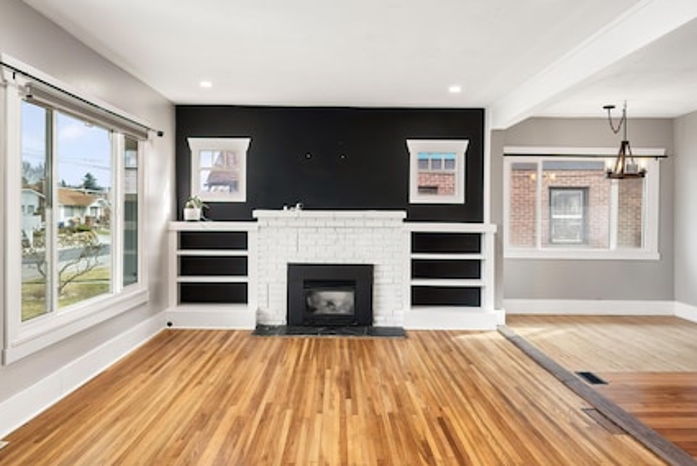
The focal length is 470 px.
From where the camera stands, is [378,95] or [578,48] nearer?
[578,48]

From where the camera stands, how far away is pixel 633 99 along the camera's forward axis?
216 inches

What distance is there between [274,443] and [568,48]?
3.58 m

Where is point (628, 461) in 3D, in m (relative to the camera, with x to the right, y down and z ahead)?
(1.54, 1.26, 2.68)

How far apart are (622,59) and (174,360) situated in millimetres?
4326

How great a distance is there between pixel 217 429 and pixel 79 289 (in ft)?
6.07

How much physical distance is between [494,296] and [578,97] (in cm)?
253

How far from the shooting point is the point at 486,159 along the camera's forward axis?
5961 mm

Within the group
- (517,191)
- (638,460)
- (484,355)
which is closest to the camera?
(638,460)

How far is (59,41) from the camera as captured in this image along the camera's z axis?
10.8ft

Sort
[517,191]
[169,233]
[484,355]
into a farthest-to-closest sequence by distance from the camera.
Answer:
1. [517,191]
2. [169,233]
3. [484,355]

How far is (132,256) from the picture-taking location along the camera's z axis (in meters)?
4.77

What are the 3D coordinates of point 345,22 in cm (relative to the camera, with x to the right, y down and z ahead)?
(-3, -146, 317)

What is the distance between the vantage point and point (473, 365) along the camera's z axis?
4.36m

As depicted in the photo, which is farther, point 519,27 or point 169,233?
point 169,233

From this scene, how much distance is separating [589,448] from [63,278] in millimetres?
3822

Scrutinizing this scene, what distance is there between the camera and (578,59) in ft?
12.1

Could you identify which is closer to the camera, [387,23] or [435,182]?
[387,23]

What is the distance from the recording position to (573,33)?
11.1 ft

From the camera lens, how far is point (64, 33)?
3.34 m

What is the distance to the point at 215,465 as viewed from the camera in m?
2.53

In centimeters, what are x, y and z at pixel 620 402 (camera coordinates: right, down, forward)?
(198, 123, 352)

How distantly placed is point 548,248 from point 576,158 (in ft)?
4.28
